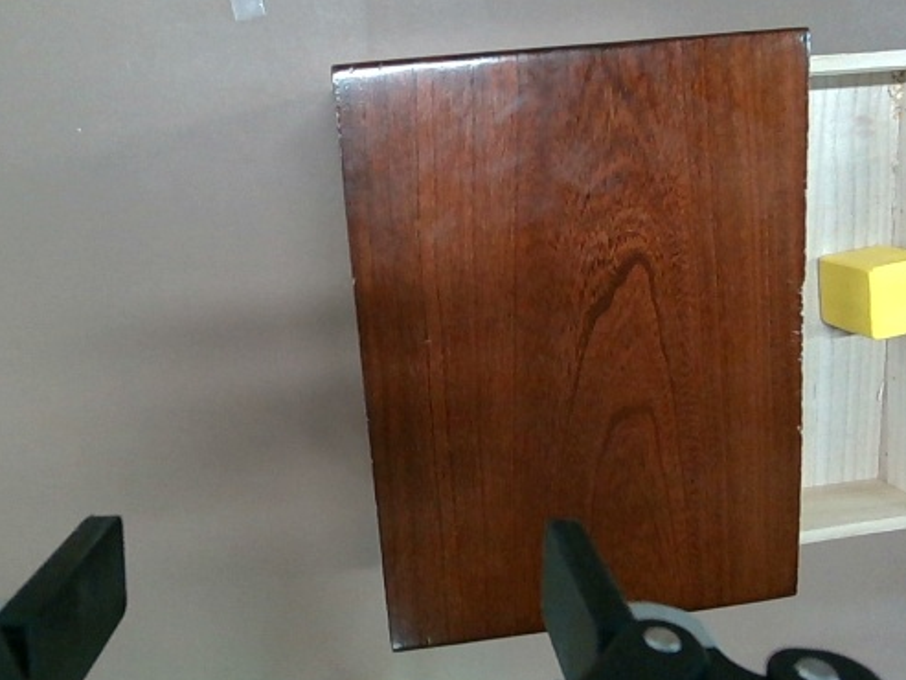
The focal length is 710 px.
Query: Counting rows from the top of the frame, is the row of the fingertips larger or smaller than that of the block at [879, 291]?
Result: Larger.
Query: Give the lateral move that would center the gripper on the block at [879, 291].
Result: Right by 33.2 centimetres.
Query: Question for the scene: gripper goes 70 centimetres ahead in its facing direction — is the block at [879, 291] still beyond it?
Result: No.
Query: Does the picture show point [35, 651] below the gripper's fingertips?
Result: Yes.
